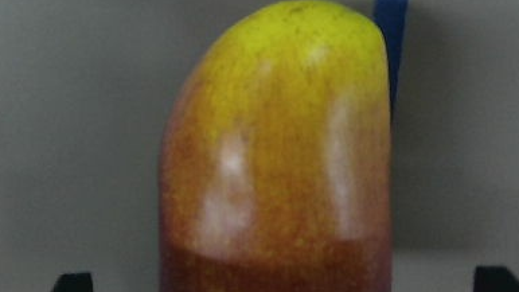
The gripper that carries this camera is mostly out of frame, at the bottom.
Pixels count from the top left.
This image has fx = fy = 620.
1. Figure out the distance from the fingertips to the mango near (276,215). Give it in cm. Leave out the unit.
3.0
